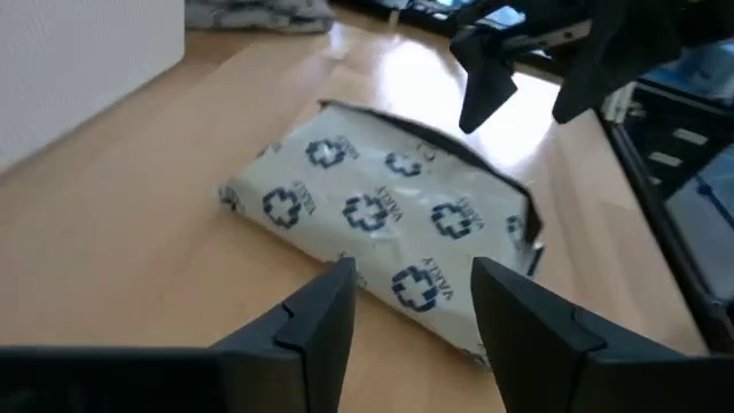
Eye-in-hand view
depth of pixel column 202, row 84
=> Somewhere near 31.7 centimetres.
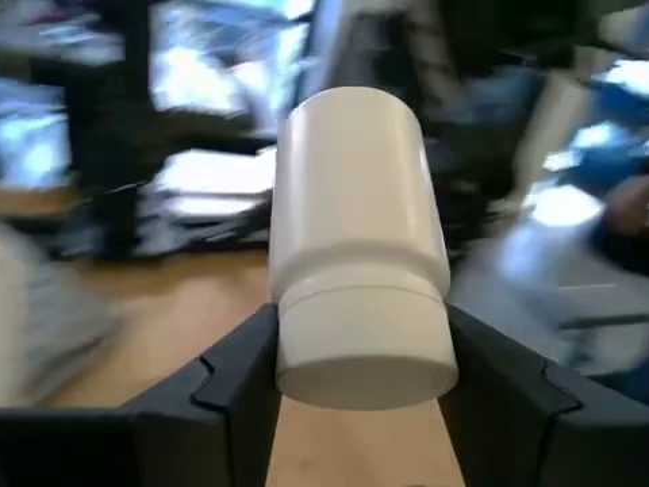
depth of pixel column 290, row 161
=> Somewhere near 11.2 centimetres.
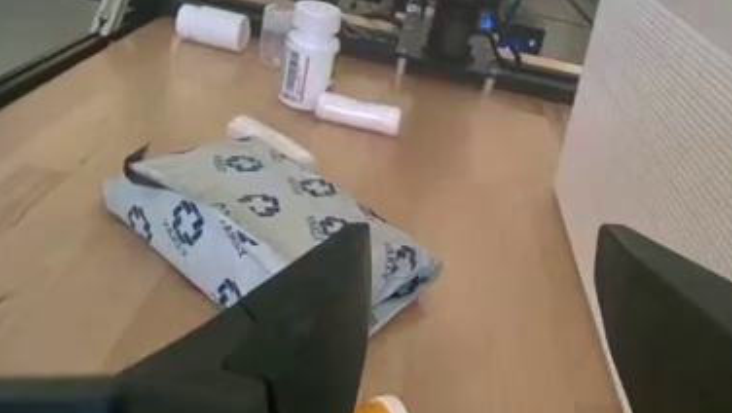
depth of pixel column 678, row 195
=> Somewhere near 30.1 centimetres.
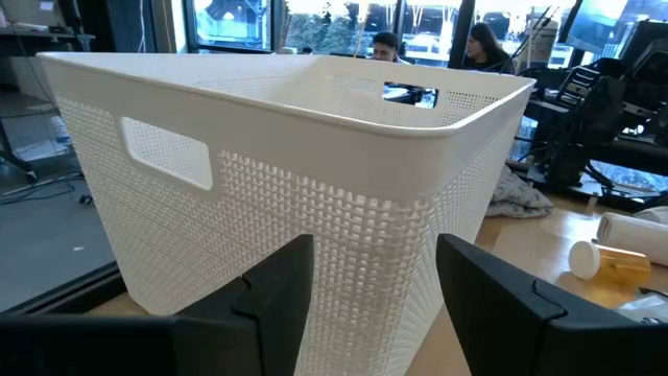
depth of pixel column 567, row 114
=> Somewhere near 53.8 centimetres.
